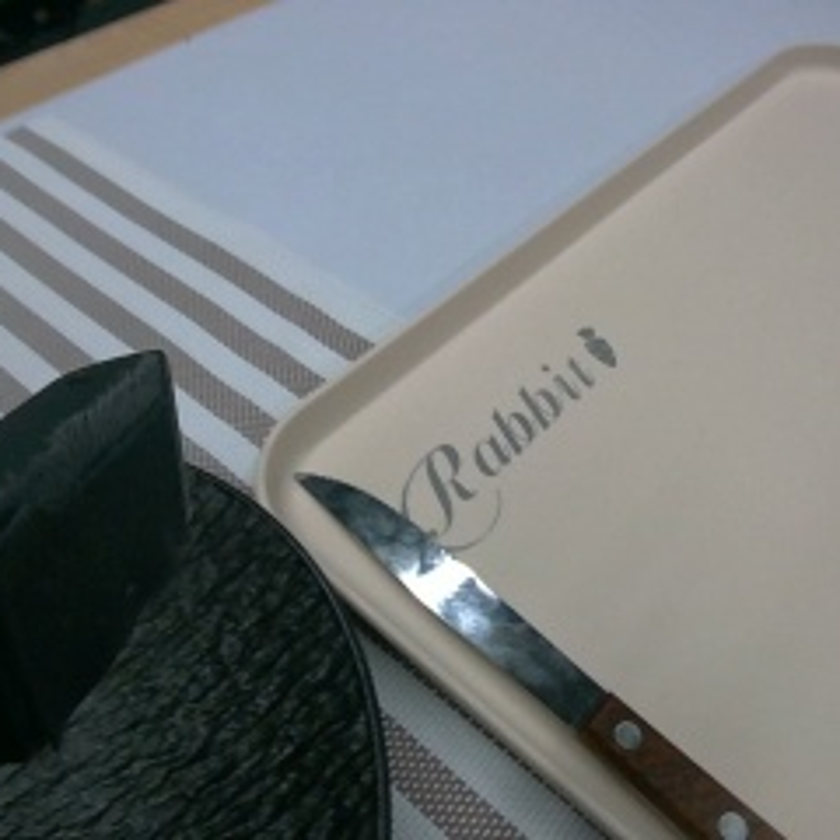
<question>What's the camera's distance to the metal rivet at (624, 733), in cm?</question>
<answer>17.7 centimetres.</answer>
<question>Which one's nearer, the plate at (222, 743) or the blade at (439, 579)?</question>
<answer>The plate.</answer>
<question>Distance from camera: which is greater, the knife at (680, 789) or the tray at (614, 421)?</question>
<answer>The tray.</answer>
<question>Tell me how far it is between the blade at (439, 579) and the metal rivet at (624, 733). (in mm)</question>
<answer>61 millimetres.</answer>
